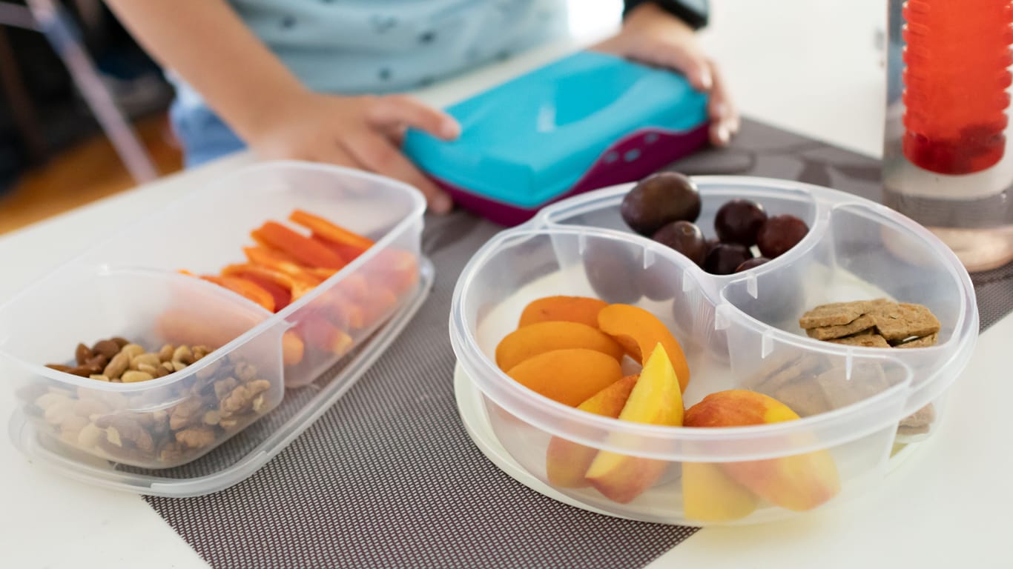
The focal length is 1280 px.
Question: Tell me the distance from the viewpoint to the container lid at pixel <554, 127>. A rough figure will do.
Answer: 69 centimeters.

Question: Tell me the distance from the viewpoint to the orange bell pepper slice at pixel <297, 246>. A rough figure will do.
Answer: 62 centimeters.

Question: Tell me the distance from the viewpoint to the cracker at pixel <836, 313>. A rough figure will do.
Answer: 50 centimeters.

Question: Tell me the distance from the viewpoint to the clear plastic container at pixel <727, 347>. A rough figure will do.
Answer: 51 centimeters.

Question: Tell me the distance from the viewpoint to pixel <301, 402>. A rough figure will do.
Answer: 56 centimeters.

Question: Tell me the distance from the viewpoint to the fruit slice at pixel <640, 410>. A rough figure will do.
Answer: 46 centimeters.

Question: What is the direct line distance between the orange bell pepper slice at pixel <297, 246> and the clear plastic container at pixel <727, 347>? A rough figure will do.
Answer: 22 centimeters.

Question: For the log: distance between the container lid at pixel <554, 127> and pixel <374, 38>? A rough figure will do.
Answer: 22 centimeters.

